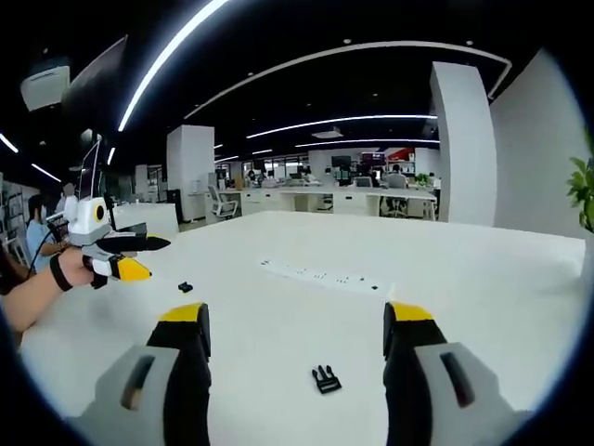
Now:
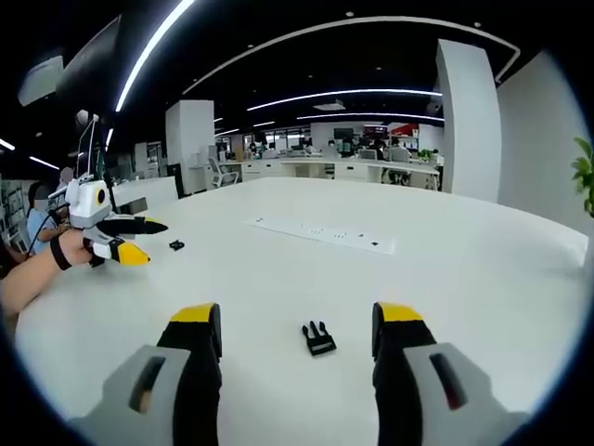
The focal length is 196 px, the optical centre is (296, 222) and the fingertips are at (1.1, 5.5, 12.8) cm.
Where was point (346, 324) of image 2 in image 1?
[350, 366]
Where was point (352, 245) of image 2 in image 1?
[353, 291]
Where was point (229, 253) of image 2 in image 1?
[237, 298]
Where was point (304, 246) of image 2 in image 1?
[309, 292]
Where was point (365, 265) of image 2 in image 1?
[366, 309]
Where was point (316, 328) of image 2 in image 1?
[324, 371]
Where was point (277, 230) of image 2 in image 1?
[282, 275]
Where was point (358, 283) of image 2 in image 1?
[361, 329]
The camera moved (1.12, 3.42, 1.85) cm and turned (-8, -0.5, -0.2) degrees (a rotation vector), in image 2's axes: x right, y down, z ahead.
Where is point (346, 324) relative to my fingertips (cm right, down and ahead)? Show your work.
In image 1: (350, 366)
Lens distortion: too large to triangulate
Estimated depth ≈ 15.2 cm
Right of the camera ≈ 4.5 cm
Down from the camera ≈ 9.1 cm
Offset = (right, down, depth) − fingertips = (4.5, 9.1, 15.2) − (1.1, 5.5, 12.8) = (3.4, 3.6, 2.4) cm
Between the fingers? no
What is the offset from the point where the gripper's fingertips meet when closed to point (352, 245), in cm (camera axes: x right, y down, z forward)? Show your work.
In image 1: (353, 291)
Lens distortion: too large to triangulate
Estimated depth ≈ 30.2 cm
Right of the camera ≈ 8.9 cm
Down from the camera ≈ 3.7 cm
Offset = (right, down, depth) − fingertips = (8.9, 3.7, 30.2) − (1.1, 5.5, 12.8) = (7.8, -1.8, 17.4) cm
Between the fingers? no
